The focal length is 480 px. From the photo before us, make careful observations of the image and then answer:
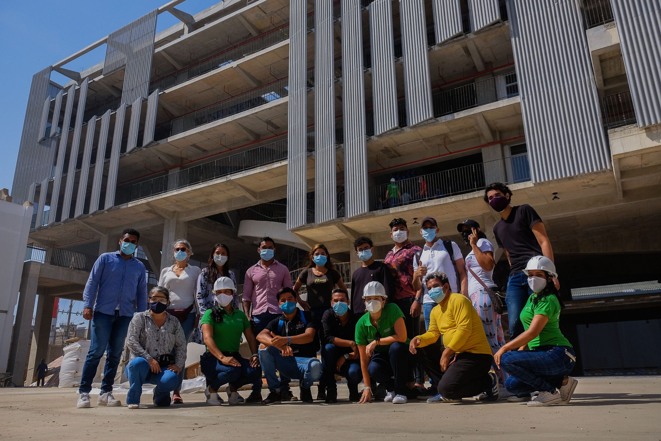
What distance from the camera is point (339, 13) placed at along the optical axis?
66.2ft

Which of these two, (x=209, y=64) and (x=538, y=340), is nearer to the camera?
(x=538, y=340)

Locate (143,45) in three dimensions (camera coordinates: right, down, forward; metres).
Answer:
(-9.80, -9.15, 25.11)

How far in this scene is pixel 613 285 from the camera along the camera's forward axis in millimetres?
18844

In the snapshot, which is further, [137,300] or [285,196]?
[285,196]

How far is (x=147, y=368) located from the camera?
197 inches

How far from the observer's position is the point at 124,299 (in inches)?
220

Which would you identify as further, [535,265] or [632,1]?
[632,1]

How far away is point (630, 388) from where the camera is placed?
231 inches

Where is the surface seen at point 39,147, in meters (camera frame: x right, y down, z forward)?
(-16.76, -4.23, 27.62)

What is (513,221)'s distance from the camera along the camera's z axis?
469cm

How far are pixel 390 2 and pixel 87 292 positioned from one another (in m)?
15.9

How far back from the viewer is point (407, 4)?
17359mm

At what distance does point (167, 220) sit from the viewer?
2336 centimetres

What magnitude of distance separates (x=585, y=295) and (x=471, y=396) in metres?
17.0

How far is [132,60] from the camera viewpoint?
2531 cm

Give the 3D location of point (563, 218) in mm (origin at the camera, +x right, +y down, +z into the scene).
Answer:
(7863, -78, 16141)

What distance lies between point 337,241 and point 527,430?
17028mm

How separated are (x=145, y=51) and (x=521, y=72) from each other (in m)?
19.1

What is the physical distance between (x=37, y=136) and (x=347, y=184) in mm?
20778

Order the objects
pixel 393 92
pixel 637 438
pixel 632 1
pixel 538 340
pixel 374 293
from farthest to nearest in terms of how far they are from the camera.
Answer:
pixel 393 92 > pixel 632 1 > pixel 374 293 > pixel 538 340 > pixel 637 438

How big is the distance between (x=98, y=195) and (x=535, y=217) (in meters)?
23.3

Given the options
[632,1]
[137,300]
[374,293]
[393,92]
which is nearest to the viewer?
[374,293]
